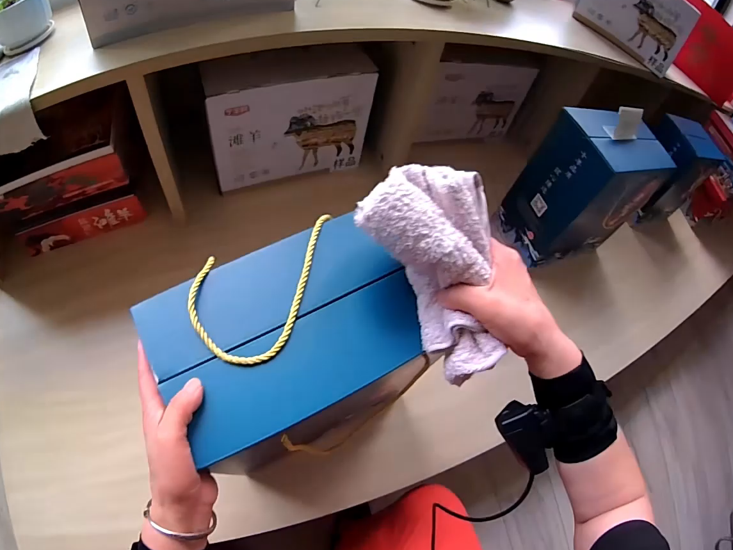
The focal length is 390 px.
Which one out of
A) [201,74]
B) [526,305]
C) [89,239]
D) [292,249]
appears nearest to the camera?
[526,305]

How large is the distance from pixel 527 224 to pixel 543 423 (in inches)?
22.52

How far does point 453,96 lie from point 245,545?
44.78 inches

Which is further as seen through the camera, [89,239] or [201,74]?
[89,239]

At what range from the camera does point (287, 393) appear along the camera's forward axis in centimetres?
29.5

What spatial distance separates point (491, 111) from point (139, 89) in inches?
33.03

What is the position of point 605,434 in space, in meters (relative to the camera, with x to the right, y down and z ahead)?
(0.211, 0.131, 0.272)

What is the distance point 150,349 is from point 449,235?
25.2cm

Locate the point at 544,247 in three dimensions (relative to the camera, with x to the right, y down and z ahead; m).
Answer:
(0.375, -0.060, 0.762)

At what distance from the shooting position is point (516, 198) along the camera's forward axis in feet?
2.663

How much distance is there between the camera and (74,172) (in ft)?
1.715

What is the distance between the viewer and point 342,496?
0.559 m

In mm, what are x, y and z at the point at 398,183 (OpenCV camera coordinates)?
(24, -65, 277)

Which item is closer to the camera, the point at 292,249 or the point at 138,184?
the point at 292,249

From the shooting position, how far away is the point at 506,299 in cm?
29.6

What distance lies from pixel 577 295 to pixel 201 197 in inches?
34.92

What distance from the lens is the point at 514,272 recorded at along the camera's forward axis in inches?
12.19

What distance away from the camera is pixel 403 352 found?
1.078 ft

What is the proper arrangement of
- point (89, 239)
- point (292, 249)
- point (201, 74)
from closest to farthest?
point (292, 249), point (201, 74), point (89, 239)

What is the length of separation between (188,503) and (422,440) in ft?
1.543

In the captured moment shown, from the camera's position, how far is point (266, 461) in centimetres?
57.6

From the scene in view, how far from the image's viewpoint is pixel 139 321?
0.945 ft
